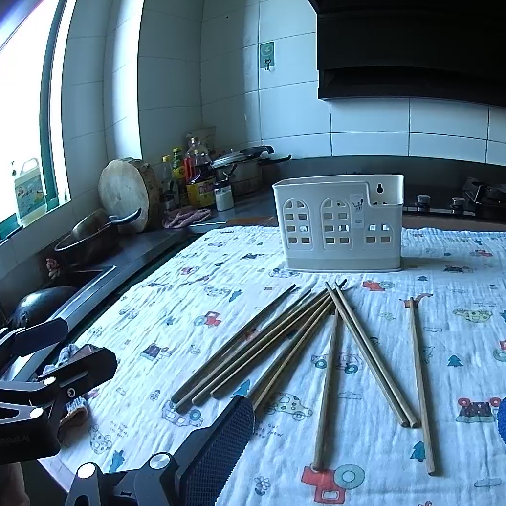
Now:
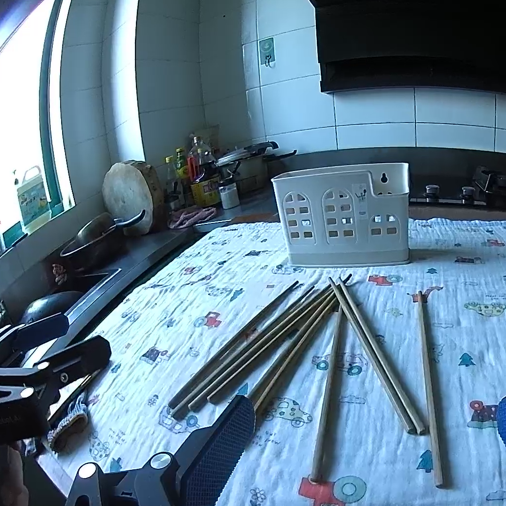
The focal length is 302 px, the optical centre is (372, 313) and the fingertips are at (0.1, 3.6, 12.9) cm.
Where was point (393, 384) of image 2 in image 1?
[387, 382]
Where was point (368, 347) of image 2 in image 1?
[363, 348]
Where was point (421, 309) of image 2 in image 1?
[413, 314]
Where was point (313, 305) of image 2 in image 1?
[311, 307]
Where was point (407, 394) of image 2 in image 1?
[400, 391]
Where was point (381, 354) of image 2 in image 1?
[376, 354]
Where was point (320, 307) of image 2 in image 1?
[318, 309]
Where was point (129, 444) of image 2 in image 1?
[131, 437]
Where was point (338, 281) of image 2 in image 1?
[334, 286]
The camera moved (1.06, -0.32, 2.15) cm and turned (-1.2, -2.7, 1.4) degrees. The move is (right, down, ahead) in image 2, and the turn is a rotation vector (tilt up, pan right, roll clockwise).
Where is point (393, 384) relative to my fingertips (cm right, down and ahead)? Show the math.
In image 1: (387, 382)
Lens distortion: small
With the camera's turn undone = (387, 382) rotated by (1.2, 2.7, -1.4) degrees = (403, 375)
Parallax in x = 403 − 393 = 10 px
Pixels from centre = 403 − 372 = 31 px
Depth = (focal length × move right − pixels from centre × move ahead) / parallax = (302 × 1.06 − 31 × 2.15) / 10 = (320.12 − 66.65) / 10 = 253.47 / 10 = 25.3 cm
Right of the camera = (x − centre x) × depth / focal length = (393 − 372) × 25.3 / 302 = 1.8 cm
Down from the camera = (y − centre y) × depth / focal length = (384 − 313) × 25.3 / 302 = 5.9 cm
Offset = (right, down, depth) − fingertips = (1.8, 5.9, 25.3) − (0.1, 3.6, 12.9) = (1.7, 2.3, 12.4) cm
Between the fingers? no
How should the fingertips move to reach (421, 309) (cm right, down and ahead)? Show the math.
In image 1: (413, 314)
Lens distortion: small
With the camera's turn undone = (413, 314) rotated by (1.2, 2.7, -1.4) degrees = (428, 306)
Parallax in x = 428 − 421 = 7 px, too small to triangulate
Depth ≈ 33.3 cm
Right of the camera = (x − centre x) × depth / focal length = (421 − 372) × 33.3 / 302 = 5.4 cm
Down from the camera = (y − centre y) × depth / focal length = (309 − 313) × 33.3 / 302 = -0.4 cm
Offset = (right, down, depth) − fingertips = (5.4, -0.4, 33.3) − (0.1, 3.6, 12.9) = (5.3, -4.0, 20.4) cm
Between the fingers? no
